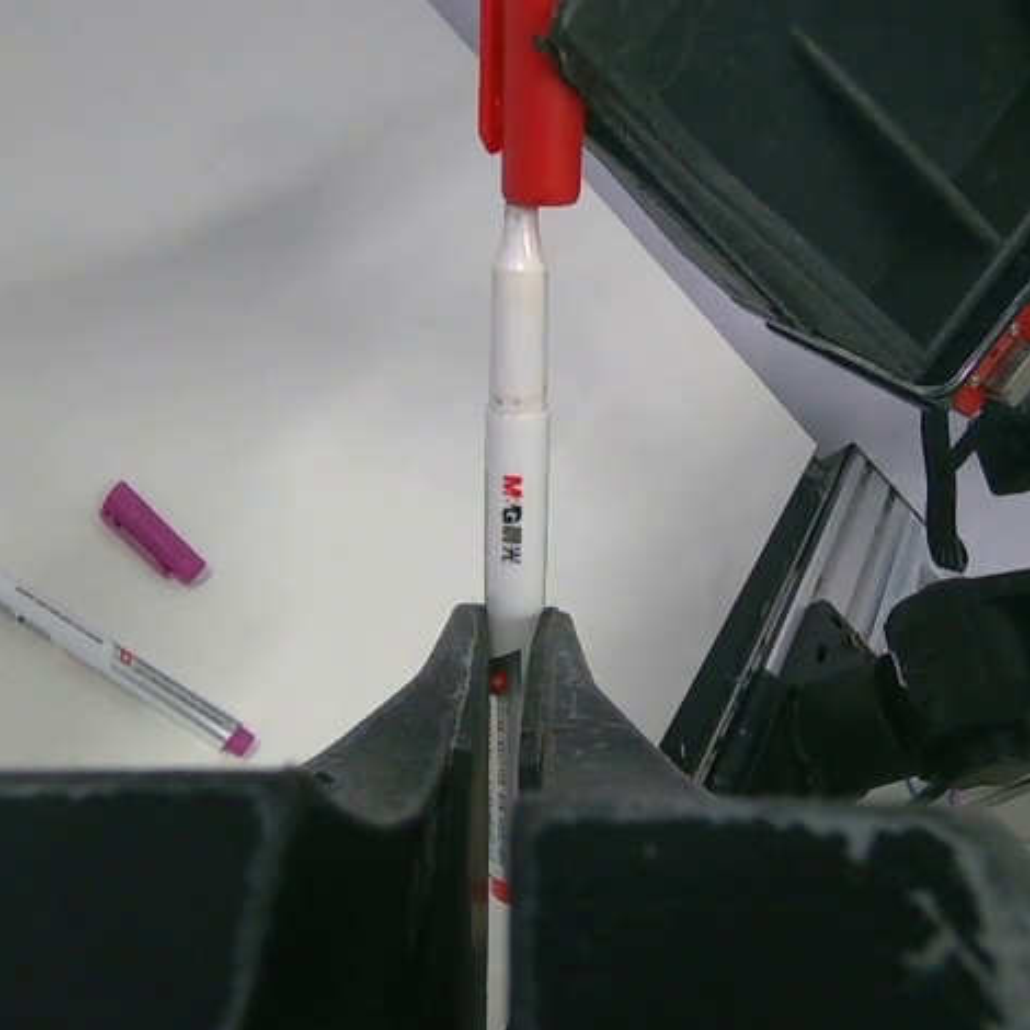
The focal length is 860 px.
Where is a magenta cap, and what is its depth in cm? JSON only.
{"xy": [136, 524], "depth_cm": 30.1}
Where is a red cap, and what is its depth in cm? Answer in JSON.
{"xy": [531, 110], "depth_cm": 10.8}
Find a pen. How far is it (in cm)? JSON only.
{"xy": [44, 619], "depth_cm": 27.3}
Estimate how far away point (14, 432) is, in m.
0.298
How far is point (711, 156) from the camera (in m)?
0.115
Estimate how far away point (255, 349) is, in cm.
37.7
